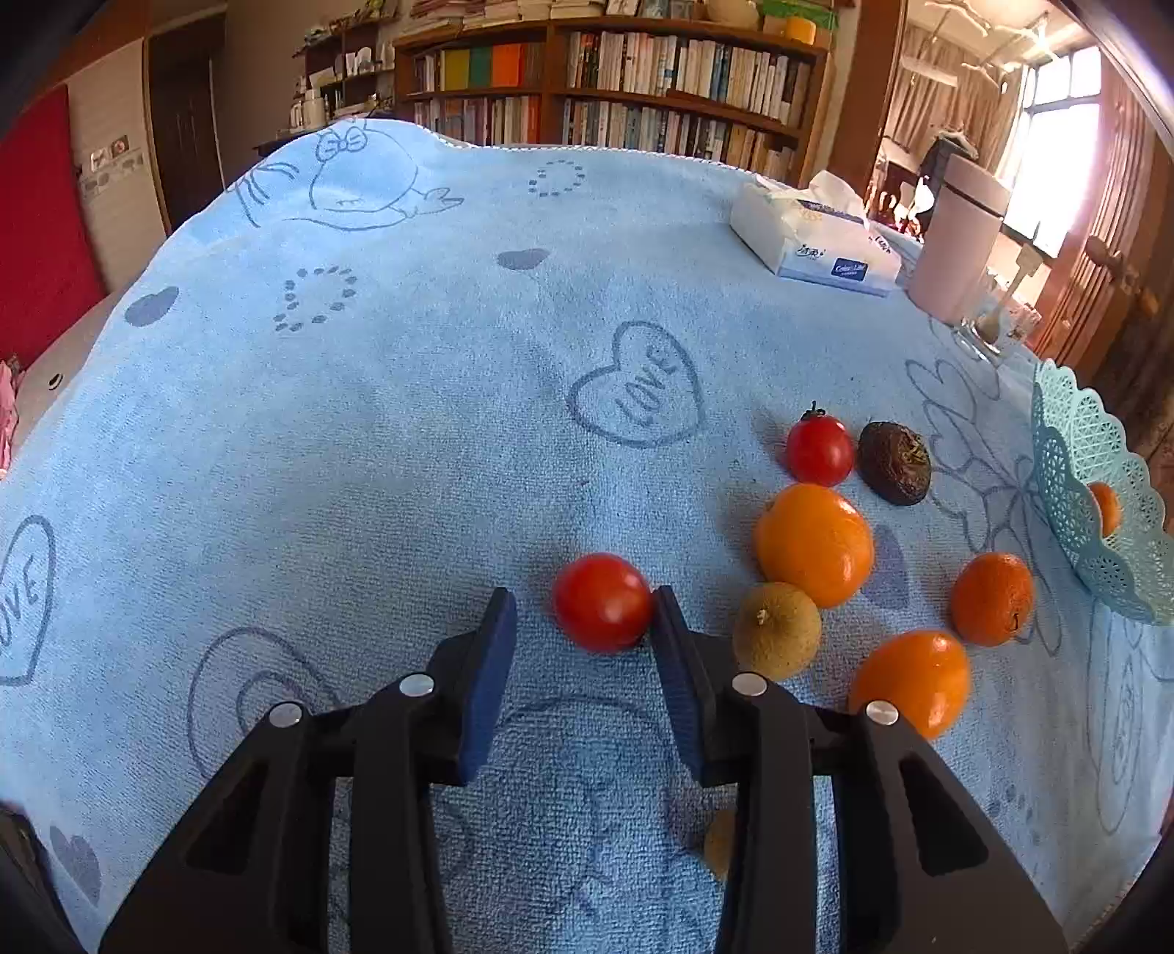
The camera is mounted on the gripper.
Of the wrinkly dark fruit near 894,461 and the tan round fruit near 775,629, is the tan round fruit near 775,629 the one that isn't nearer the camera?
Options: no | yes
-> no
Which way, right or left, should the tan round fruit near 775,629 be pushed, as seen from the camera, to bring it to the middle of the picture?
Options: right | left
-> left
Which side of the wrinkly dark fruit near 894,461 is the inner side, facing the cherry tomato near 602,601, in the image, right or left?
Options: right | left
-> left
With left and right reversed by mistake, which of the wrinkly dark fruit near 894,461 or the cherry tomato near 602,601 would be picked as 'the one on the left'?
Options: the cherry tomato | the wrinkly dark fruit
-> the wrinkly dark fruit
